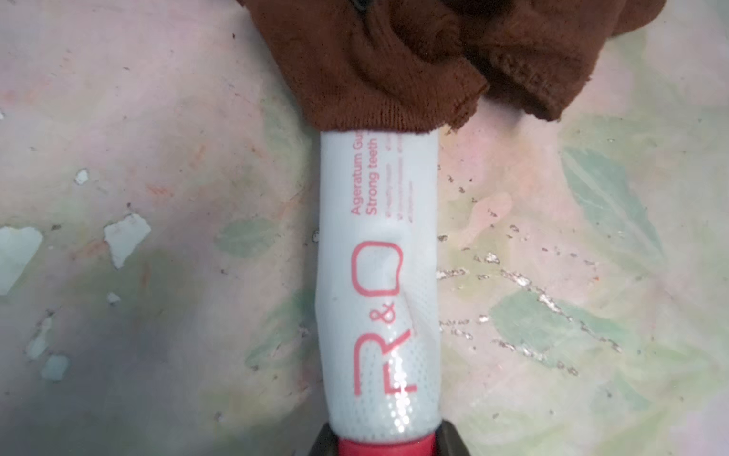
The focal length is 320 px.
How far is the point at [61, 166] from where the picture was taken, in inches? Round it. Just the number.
5
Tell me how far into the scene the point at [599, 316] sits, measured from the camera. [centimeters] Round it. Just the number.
11
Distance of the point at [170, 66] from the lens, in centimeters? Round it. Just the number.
12
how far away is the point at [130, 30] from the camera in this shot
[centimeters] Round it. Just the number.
13
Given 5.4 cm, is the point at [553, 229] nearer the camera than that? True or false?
False
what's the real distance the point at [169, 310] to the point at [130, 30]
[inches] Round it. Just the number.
4
